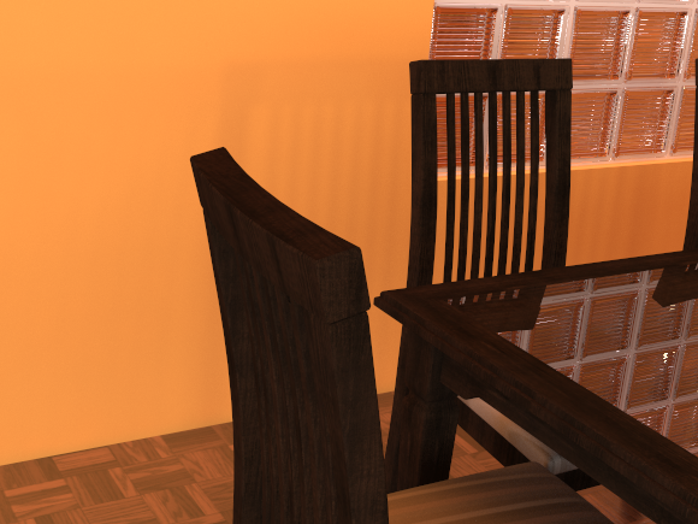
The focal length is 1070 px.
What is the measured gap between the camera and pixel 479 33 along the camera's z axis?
2159mm

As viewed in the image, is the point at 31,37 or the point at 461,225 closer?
the point at 461,225

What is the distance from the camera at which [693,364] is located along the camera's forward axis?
1121 millimetres

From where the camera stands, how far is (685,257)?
1.47 m

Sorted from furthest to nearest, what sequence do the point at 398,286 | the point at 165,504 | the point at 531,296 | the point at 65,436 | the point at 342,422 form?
1. the point at 398,286
2. the point at 65,436
3. the point at 165,504
4. the point at 531,296
5. the point at 342,422

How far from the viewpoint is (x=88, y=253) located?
1.87 m

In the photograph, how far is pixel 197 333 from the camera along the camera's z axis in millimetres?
2034

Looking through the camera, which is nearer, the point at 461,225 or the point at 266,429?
the point at 266,429

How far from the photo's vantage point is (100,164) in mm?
1831

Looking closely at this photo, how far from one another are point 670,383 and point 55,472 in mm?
1219

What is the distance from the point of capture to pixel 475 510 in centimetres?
111

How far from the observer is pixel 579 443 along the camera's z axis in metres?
0.97

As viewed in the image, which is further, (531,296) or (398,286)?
(398,286)

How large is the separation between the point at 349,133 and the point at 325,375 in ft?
4.50

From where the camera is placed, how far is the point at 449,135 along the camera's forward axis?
1.56 meters

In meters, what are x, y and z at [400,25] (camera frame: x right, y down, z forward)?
(0.10, -0.45, 2.04)

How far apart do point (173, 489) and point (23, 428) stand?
30cm

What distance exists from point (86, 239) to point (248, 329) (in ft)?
3.21

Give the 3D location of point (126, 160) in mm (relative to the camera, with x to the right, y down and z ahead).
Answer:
(-384, -175, 1852)

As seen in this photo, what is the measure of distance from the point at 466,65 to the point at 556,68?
166 millimetres

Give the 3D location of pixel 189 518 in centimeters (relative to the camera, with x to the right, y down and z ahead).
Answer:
(-27, 43, 180)

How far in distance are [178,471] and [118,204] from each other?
0.50 metres

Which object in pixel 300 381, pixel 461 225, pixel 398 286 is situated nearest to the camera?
pixel 300 381
